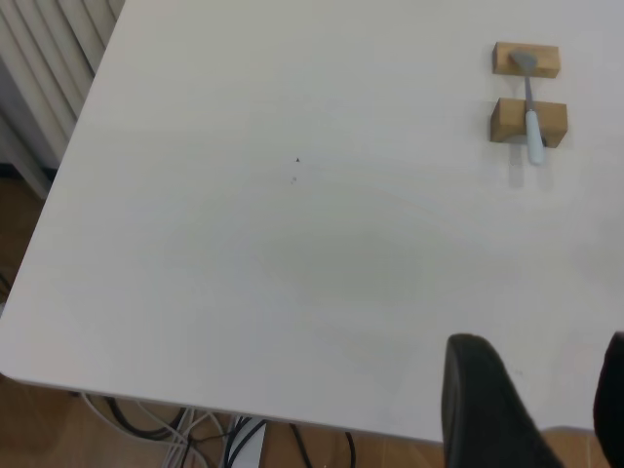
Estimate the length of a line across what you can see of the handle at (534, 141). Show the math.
Physical size ≈ 5.0 cm
Edges: (532, 110), (537, 164)
Apparent size = √((537 − 532)² + (164 − 110)²) = 54 px
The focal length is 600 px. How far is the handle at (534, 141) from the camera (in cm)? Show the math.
Depth = focal length × physical size ÷ apparent size = 600 × 5.0 ÷ 54 = 55.6 cm
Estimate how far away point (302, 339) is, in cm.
48.2
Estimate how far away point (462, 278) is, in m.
0.503
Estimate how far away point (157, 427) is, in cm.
132.8
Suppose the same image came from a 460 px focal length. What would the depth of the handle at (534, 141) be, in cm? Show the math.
Depth = focal length × physical size ÷ apparent size = 460 × 5.0 ÷ 54 = 42.6 cm
